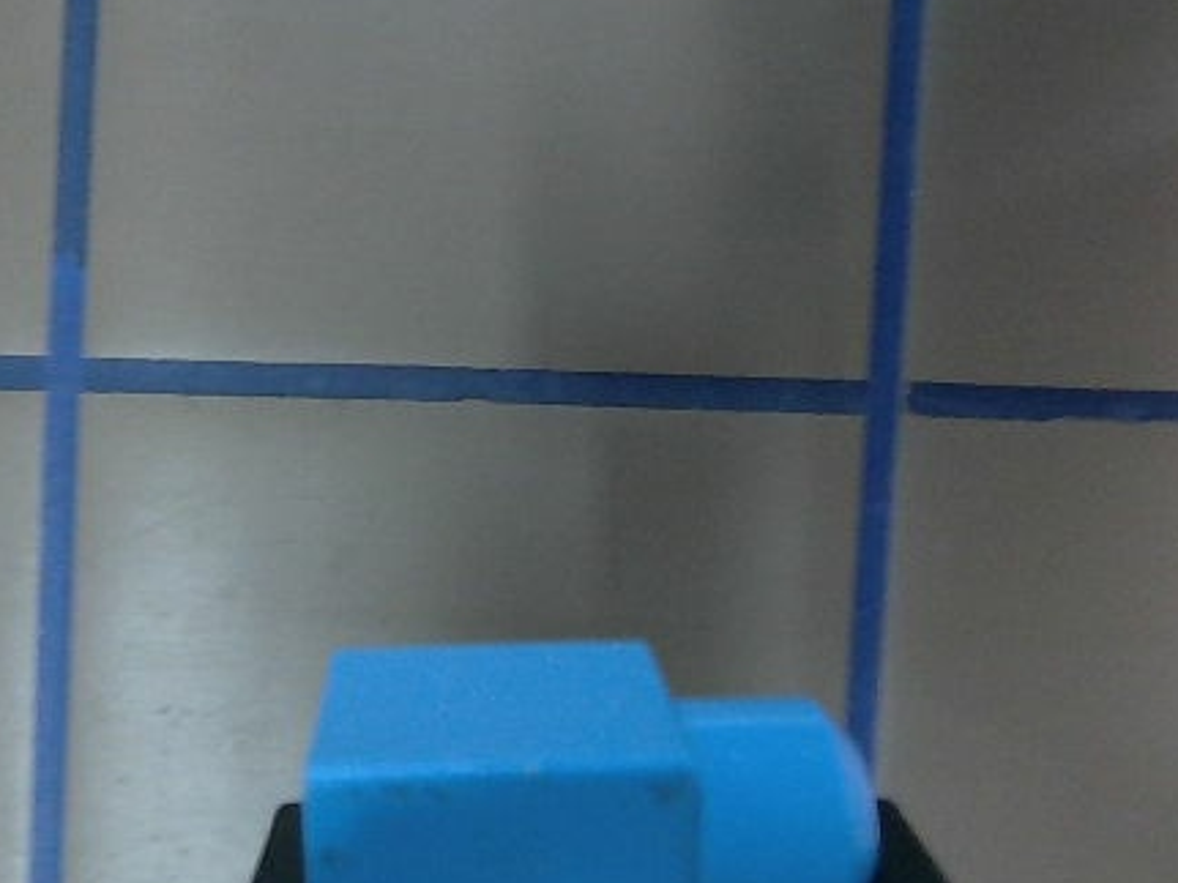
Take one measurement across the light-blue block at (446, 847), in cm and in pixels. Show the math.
True size ≈ 4.1 cm
Edges: (307, 847), (695, 847)
Size in the image = 695 − 307 = 388 px
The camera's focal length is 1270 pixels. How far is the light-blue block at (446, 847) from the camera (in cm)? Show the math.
Distance = focal length × true size ÷ size in the image = 1270 × 4.1 ÷ 388 = 13.4 cm
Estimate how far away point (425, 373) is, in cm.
37.5
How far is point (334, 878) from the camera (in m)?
0.133
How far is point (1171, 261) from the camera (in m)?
0.379
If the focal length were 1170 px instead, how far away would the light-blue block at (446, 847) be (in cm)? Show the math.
Distance = focal length × true size ÷ size in the image = 1170 × 4.1 ÷ 388 = 12.4 cm
